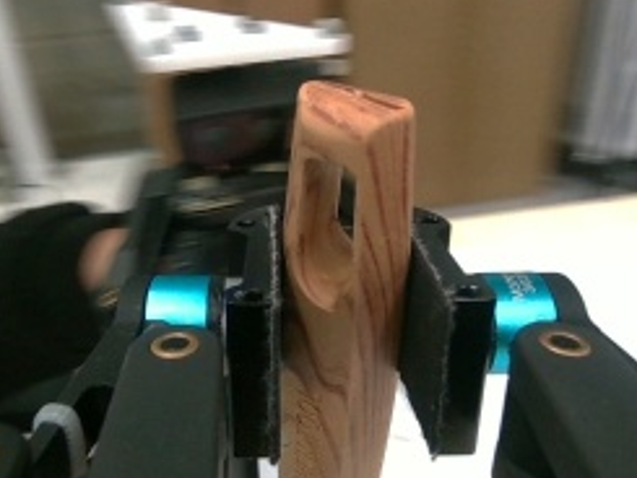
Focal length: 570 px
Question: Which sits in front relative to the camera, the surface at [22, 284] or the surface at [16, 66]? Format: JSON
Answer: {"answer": "surface at [22, 284]"}

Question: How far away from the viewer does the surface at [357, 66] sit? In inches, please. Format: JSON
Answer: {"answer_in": 71.7}

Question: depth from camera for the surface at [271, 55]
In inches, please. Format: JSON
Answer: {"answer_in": 7.8}

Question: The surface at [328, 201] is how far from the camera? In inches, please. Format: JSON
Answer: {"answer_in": 3.6}

